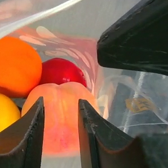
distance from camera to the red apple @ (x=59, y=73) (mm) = 259
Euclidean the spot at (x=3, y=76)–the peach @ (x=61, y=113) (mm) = 75
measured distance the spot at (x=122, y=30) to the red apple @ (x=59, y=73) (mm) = 174
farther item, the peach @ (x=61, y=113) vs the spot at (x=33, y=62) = spot at (x=33, y=62)
